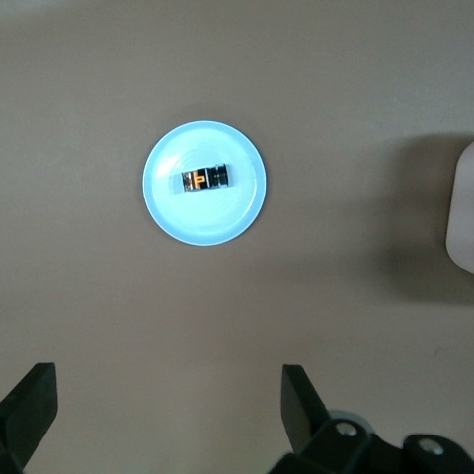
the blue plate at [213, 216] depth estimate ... 59.3 centimetres.
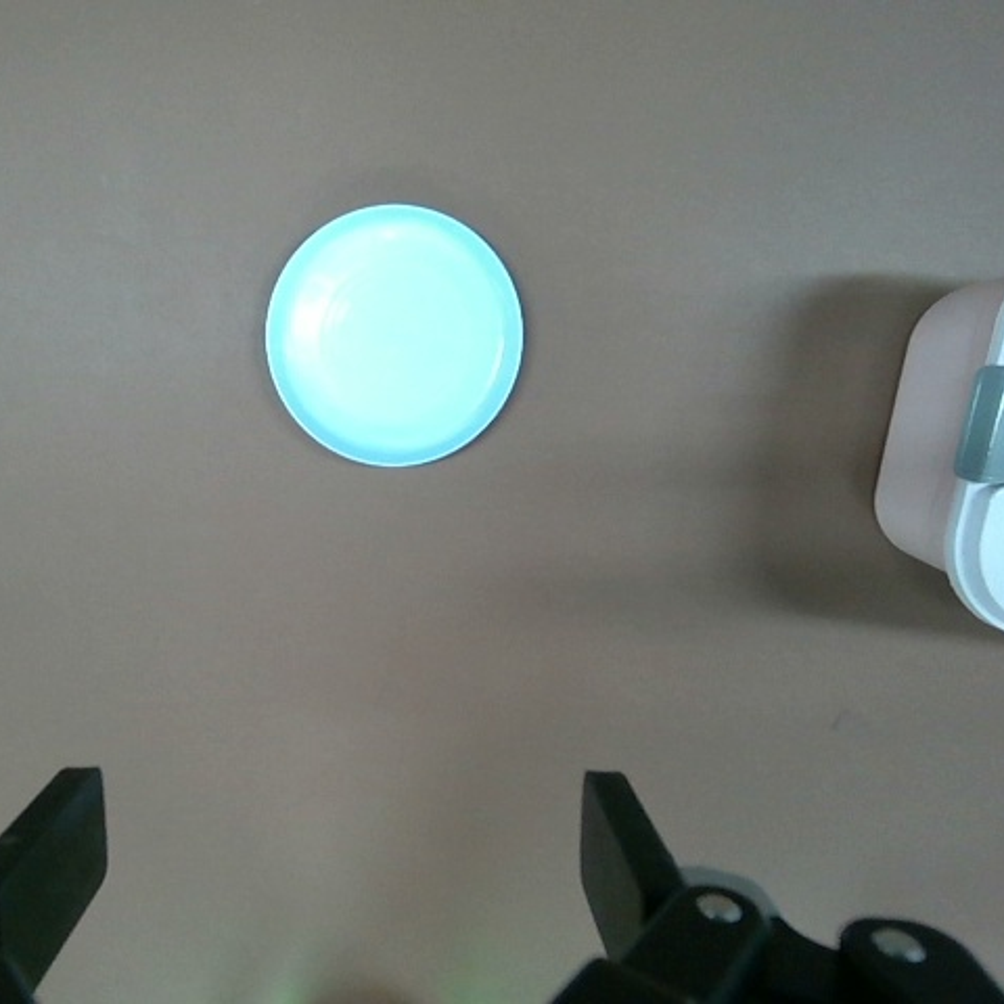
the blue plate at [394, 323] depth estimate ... 59.0 centimetres.
